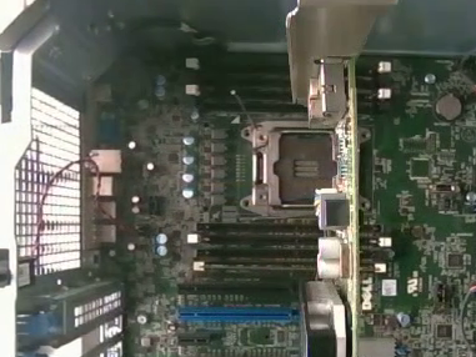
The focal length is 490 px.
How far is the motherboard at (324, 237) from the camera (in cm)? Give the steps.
True size: about 29.5 cm
Endpoints: (103, 246), (475, 232)
Size in the image = sqrt((475 - 103)^2 + (246 - 232)^2) = 372 px
Depth = focal length * true size / size in the image = 490 * 29.5 / 372 = 38.9 cm
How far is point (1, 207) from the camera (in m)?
0.240
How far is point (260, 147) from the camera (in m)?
0.388
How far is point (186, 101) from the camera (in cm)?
38.7
